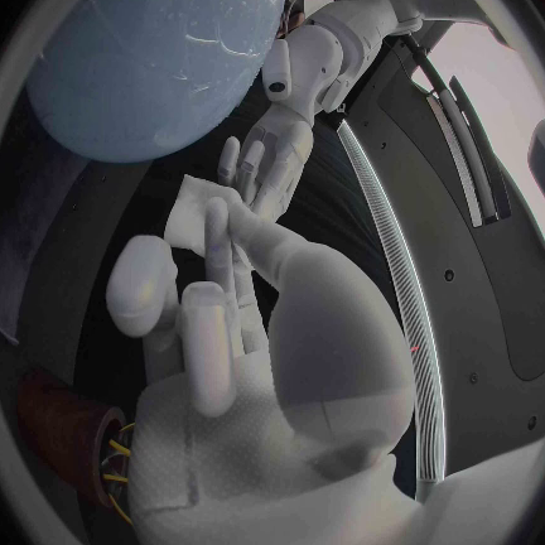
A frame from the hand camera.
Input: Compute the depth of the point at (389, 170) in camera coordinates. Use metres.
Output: 1.455
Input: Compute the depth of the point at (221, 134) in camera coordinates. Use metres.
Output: 0.926
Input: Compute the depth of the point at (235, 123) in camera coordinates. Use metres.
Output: 1.049
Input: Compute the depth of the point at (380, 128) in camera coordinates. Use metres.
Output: 1.553
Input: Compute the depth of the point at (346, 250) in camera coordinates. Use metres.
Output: 1.136
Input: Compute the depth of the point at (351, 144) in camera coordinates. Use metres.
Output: 2.023
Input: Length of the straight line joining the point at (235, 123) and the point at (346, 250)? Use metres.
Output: 1.105
